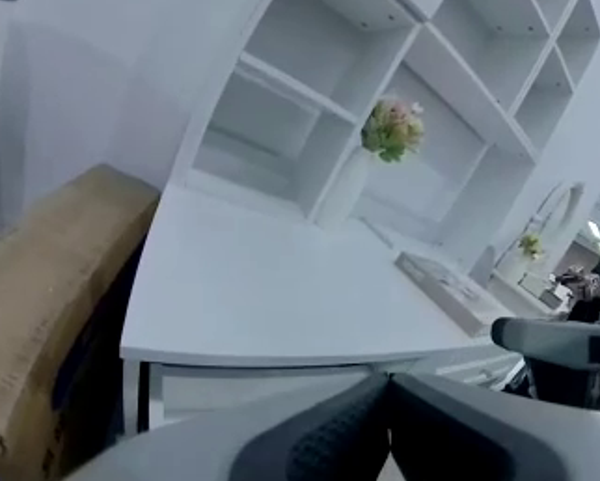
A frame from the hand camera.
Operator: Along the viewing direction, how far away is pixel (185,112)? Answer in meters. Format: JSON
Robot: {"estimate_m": 0.672}
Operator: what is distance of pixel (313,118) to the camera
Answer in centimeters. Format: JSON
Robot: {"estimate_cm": 77.3}
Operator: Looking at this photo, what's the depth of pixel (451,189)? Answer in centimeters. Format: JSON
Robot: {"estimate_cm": 104.6}
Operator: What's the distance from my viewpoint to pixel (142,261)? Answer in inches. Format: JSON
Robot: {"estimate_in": 12.5}
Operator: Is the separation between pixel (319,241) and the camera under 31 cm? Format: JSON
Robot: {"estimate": false}
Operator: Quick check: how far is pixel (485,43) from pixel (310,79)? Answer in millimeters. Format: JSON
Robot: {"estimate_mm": 668}
